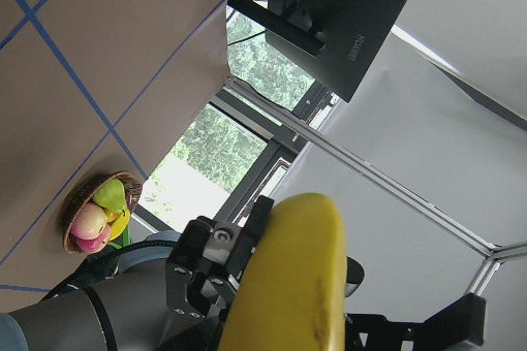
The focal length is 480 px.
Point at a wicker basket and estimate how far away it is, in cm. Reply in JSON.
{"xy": [79, 197], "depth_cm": 104.0}
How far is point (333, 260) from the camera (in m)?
0.196
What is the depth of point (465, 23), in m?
2.418
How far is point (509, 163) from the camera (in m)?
2.711
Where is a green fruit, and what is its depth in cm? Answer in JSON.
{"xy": [112, 195], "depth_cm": 105.8}
